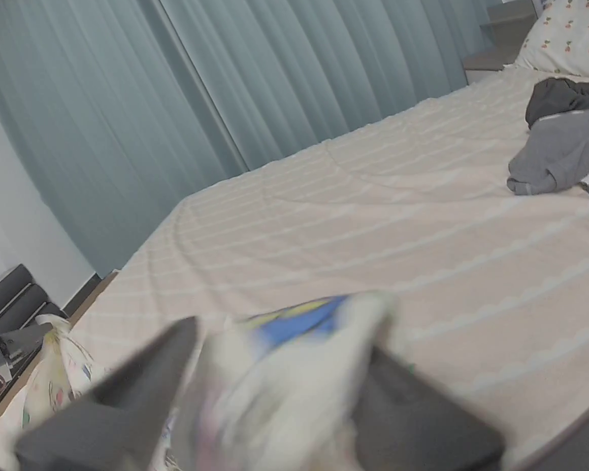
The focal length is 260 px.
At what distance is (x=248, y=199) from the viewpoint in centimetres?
85.9

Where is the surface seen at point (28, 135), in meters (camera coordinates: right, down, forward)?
(-1.934, -0.641, 1.207)

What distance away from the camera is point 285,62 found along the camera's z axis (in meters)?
1.07

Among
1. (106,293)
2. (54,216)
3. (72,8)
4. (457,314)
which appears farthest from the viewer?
(54,216)

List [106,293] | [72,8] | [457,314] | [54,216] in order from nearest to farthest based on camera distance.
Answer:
[457,314]
[106,293]
[72,8]
[54,216]

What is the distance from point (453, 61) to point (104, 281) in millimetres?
2879

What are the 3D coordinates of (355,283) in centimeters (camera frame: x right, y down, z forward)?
(9.1, 7.2, 39.4)

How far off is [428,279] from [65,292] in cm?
231.9

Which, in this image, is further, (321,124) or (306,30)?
(321,124)

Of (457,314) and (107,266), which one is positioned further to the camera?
(107,266)

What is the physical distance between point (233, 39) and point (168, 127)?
1.935ft

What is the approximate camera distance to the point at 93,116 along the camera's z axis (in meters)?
1.18

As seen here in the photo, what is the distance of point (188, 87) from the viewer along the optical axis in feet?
3.64

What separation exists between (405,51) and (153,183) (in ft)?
5.23

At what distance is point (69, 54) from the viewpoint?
3.073 feet

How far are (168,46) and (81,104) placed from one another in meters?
0.71

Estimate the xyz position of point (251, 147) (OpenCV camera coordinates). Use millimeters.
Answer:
(-219, -453, 1301)

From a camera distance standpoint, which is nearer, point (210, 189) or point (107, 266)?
point (210, 189)

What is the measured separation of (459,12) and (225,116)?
138.8cm

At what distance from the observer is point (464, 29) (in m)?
1.02

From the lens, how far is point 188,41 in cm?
98.2

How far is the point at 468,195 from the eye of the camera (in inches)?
16.42

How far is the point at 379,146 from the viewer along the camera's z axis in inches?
29.76
